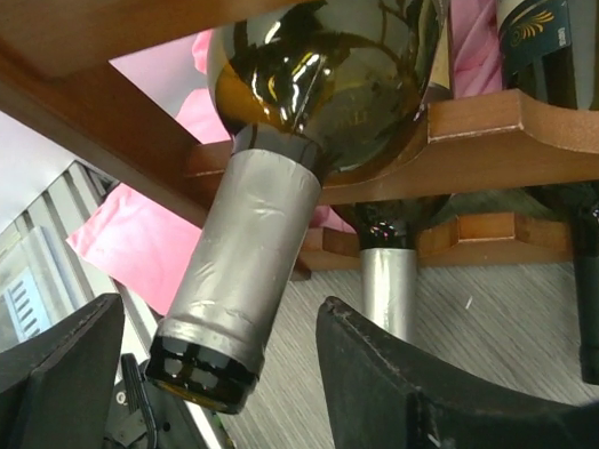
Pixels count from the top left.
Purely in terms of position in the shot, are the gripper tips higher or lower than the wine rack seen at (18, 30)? lower
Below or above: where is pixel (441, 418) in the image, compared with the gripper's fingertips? below
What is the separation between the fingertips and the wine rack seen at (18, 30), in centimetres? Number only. 9.0
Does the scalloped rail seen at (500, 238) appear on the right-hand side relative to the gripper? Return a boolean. true
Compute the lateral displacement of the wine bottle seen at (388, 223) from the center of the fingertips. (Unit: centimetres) 8.6 right
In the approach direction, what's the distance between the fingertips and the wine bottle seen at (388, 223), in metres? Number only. 0.089
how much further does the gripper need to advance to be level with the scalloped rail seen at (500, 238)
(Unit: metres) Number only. 0.072
